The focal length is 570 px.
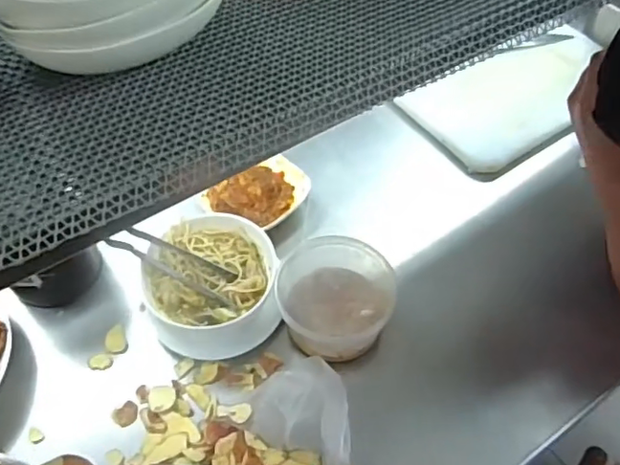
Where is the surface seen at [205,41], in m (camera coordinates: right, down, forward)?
(-0.076, -0.138, 0.415)

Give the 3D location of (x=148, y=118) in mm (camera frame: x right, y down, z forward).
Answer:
(-103, -73, 367)

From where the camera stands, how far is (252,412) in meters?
0.67

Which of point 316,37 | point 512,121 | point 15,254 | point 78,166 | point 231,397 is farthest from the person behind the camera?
point 512,121

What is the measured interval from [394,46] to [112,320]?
0.60m

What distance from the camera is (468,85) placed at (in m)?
0.93

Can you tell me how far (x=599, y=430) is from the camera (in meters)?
1.67

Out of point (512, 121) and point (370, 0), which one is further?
point (512, 121)

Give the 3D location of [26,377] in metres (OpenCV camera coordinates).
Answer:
(-0.373, 0.191, 0.752)

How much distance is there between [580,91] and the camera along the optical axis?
610mm

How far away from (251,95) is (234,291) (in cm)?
40.5

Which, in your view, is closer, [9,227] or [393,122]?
[9,227]

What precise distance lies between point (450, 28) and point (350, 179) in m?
0.55

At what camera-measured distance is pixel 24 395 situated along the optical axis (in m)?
0.73

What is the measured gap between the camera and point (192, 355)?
74.1 cm

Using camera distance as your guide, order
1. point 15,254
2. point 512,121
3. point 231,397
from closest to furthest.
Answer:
point 15,254, point 231,397, point 512,121

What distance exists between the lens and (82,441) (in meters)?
0.68

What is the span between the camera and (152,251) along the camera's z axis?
2.499 ft

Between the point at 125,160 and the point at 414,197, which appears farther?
the point at 414,197

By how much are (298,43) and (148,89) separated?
0.11m

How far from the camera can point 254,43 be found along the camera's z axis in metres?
0.41

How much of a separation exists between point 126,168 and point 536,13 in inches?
13.02

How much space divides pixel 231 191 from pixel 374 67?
1.706ft
